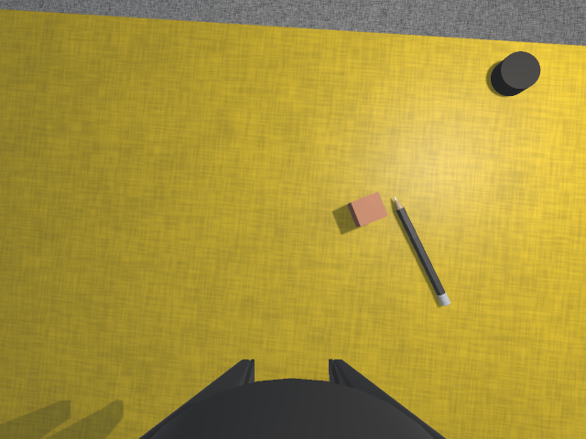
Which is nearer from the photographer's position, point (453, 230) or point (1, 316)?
point (453, 230)

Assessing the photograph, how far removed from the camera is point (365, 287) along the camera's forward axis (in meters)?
0.327

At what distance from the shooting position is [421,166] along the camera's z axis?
0.328 meters

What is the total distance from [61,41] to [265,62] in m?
0.262

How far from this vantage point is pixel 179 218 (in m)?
0.339

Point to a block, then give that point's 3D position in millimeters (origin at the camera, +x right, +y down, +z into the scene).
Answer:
[367, 209], at (82, -11, 302)

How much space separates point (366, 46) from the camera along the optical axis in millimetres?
335

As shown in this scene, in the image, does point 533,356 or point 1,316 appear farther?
point 1,316

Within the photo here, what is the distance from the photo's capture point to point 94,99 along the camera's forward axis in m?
0.347

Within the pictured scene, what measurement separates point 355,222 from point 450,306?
14.8cm

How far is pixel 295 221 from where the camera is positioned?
0.333m

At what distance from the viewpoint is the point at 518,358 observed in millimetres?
318

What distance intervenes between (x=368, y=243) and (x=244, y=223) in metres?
0.150

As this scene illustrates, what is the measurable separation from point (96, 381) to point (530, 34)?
5.197ft

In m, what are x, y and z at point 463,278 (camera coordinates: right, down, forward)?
(0.200, 0.069, 0.323)

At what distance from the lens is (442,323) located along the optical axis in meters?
0.322

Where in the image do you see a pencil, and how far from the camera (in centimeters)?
[422, 254], 31.6 centimeters

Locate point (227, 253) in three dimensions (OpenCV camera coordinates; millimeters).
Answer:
(-79, 42, 335)

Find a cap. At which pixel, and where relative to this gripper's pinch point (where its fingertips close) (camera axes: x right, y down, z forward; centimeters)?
[515,73], offset (25.0, -23.1, 18.8)
